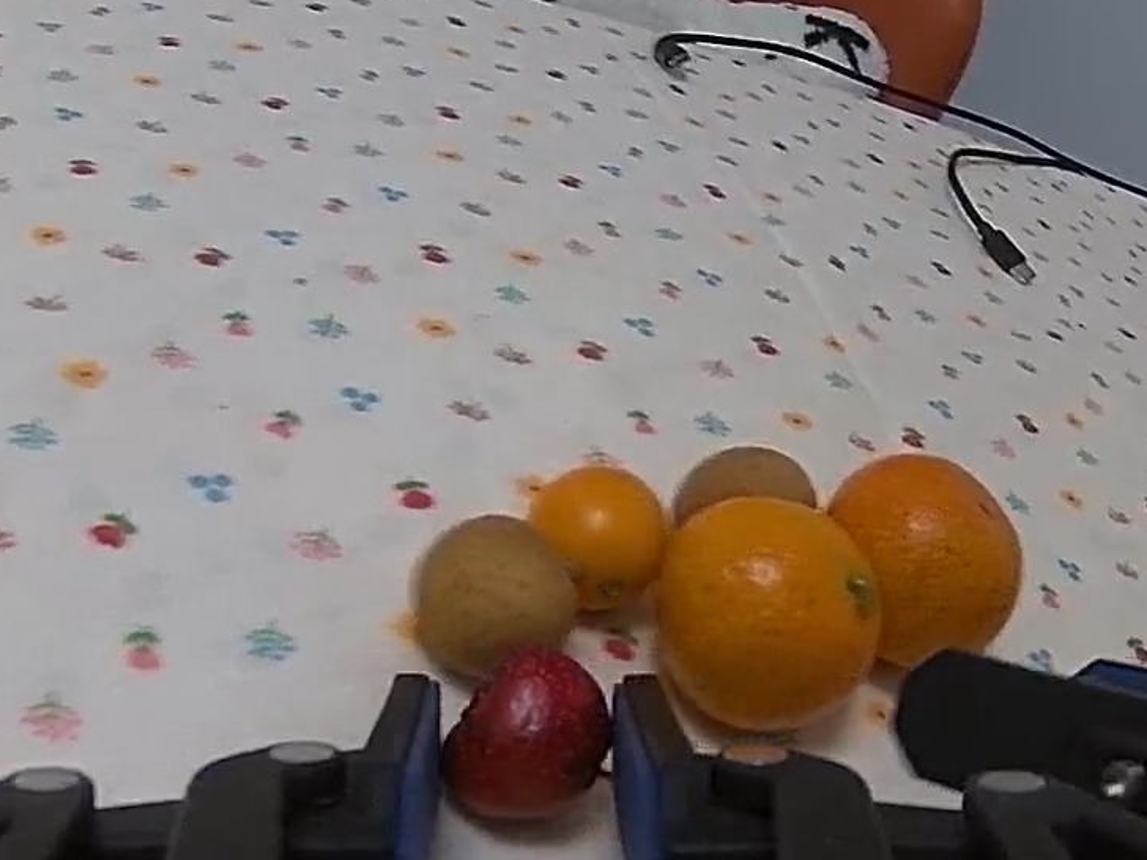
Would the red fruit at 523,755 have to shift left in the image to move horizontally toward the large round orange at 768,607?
no
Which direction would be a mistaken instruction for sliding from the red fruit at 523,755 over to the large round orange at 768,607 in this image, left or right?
left
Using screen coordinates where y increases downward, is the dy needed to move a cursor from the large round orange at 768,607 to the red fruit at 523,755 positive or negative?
positive
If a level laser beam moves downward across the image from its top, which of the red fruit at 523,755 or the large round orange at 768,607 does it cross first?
the large round orange
